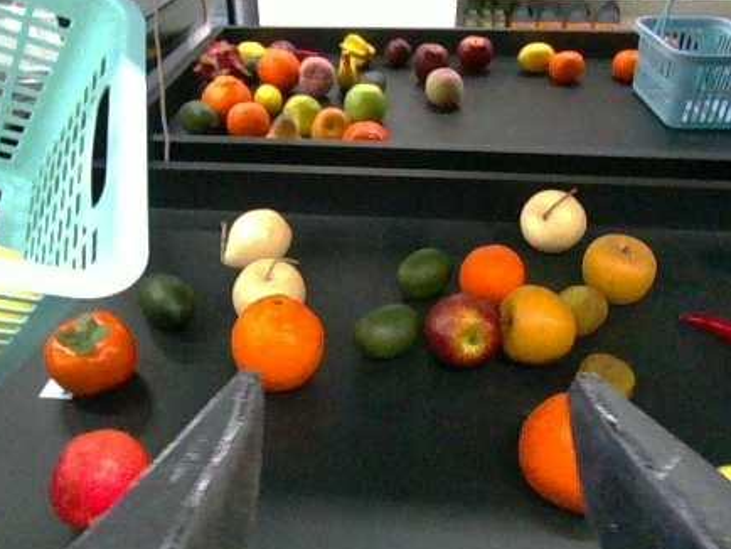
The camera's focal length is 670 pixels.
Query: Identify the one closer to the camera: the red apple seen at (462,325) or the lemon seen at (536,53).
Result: The red apple.
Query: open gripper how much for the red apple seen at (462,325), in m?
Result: 0.081 m.
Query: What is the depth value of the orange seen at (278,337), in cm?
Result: 67.0 cm.
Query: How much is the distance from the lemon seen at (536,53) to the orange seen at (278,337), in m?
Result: 1.182 m.
